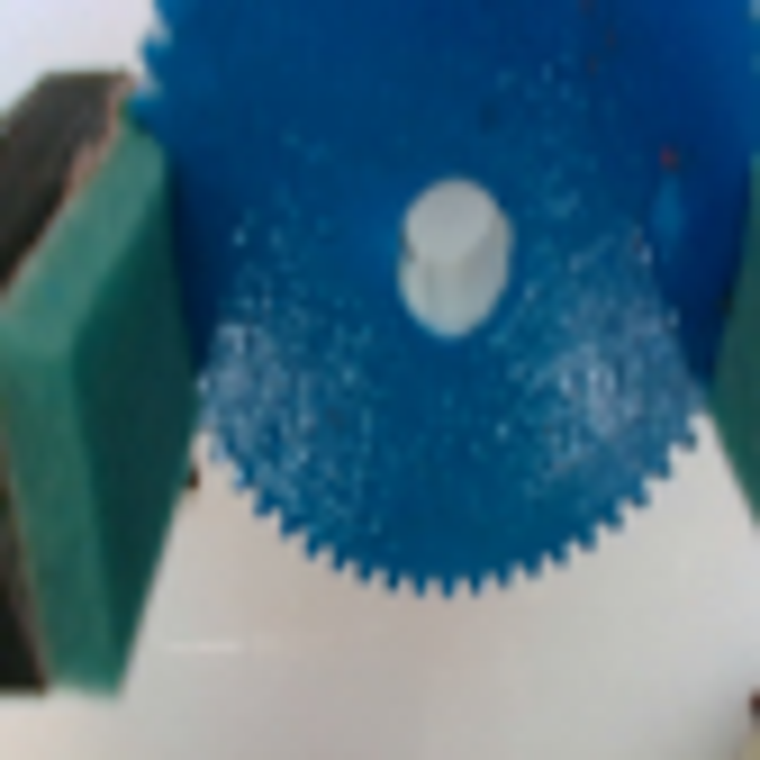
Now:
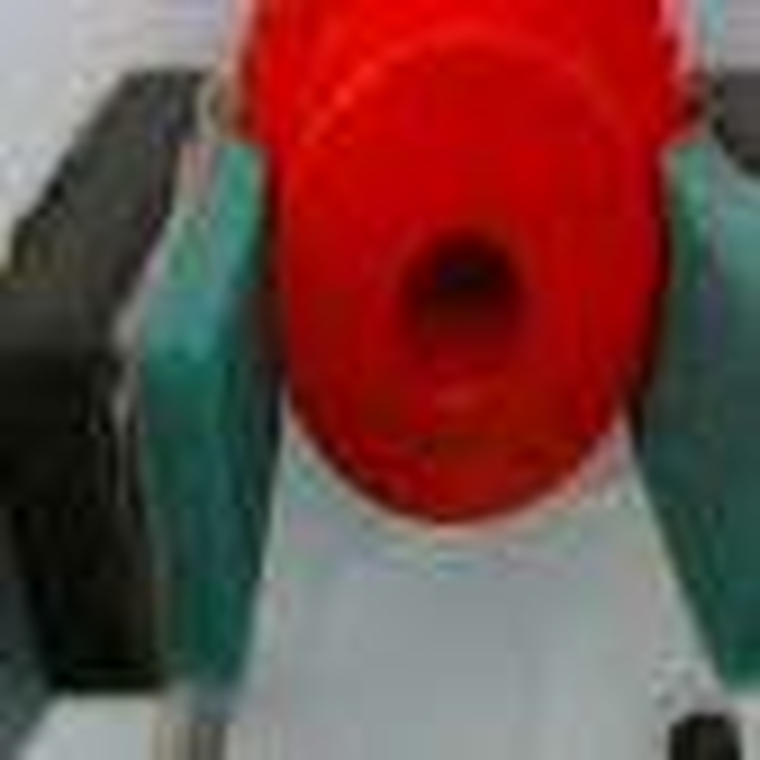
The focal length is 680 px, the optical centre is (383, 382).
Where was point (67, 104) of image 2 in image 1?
out of view
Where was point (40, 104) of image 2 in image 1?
out of view
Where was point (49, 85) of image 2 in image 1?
out of view
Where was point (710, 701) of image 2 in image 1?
out of view
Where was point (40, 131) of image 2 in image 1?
out of view
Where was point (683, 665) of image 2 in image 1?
out of view
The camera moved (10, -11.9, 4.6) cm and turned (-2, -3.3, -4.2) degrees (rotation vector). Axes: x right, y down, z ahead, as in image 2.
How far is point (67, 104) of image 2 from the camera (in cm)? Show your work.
In image 1: out of view, so can't triangulate
Depth ≈ 20.7 cm
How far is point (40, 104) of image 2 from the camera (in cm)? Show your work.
In image 1: out of view, so can't triangulate
Depth ≈ 20.8 cm
